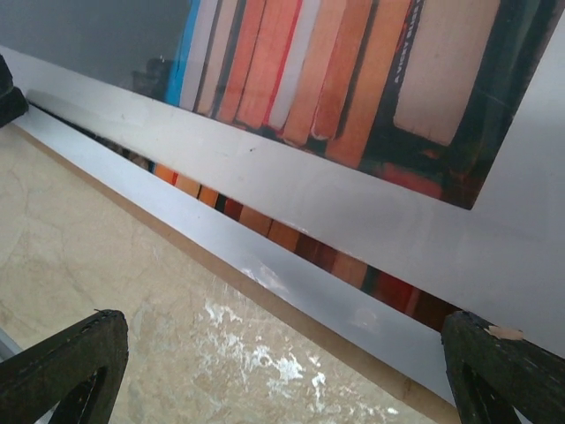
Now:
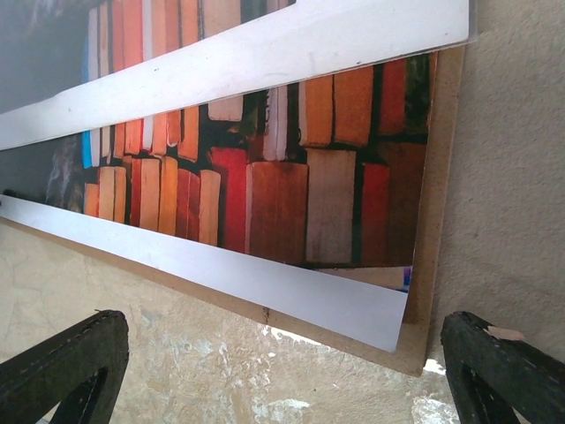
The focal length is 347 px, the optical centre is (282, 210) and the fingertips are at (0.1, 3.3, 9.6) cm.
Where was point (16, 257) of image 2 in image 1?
[34, 182]
